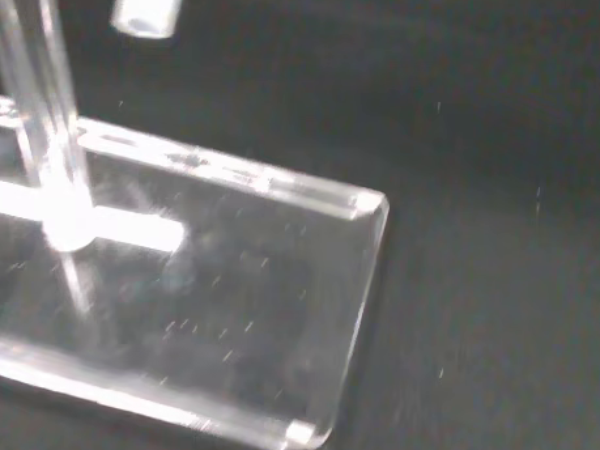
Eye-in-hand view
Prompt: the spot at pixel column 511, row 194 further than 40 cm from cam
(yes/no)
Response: No.

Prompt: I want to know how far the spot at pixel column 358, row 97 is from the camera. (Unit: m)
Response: 0.325 m.

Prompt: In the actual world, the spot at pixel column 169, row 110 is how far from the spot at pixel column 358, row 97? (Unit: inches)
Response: About 3.0 in, straight-line.

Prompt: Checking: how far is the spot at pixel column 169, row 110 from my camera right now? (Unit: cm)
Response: It's 31.0 cm away.

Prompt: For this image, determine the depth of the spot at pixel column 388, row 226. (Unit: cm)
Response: Somewhere near 28.4 cm.

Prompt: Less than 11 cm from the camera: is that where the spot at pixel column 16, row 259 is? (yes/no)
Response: No.

